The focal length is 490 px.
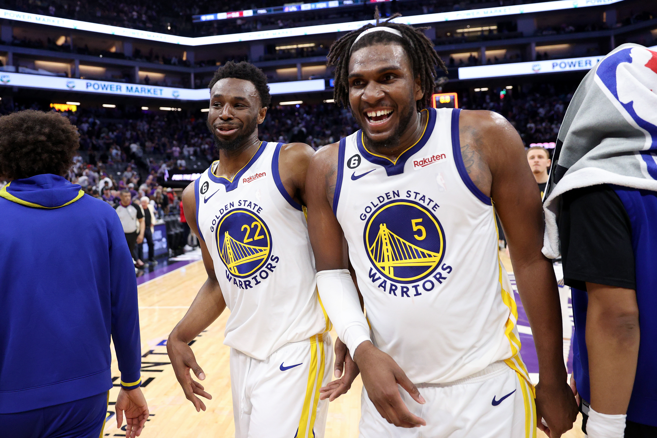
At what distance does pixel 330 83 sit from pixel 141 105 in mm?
17502

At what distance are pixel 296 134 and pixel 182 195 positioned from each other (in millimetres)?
22750

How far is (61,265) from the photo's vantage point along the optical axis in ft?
5.57

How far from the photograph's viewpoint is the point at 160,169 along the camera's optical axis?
2245 cm

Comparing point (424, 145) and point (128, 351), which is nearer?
point (424, 145)

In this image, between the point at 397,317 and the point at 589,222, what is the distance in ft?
1.90

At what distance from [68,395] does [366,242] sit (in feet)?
3.73

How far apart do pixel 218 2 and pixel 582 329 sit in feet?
119

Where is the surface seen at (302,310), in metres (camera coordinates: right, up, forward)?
(-0.10, -0.37, 1.98)

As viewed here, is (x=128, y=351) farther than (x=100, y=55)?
No

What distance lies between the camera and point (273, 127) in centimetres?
2761

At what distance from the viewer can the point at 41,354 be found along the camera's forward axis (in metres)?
1.65

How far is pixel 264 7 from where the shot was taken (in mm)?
31562

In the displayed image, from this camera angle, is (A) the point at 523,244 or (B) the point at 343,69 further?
(B) the point at 343,69

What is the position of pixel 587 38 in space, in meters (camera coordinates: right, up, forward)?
(13.95, 9.71, 26.38)

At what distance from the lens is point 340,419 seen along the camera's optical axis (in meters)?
3.35

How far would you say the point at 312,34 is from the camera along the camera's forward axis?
29.2 meters

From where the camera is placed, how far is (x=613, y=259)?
110 cm

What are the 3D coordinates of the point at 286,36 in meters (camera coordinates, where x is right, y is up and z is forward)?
(-2.47, 10.81, 29.11)

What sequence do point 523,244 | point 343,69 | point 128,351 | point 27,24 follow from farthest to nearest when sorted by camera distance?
1. point 27,24
2. point 128,351
3. point 343,69
4. point 523,244

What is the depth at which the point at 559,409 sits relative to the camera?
1.36 m

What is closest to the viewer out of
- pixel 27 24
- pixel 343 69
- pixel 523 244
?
pixel 523 244

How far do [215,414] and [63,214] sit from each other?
89.1 inches
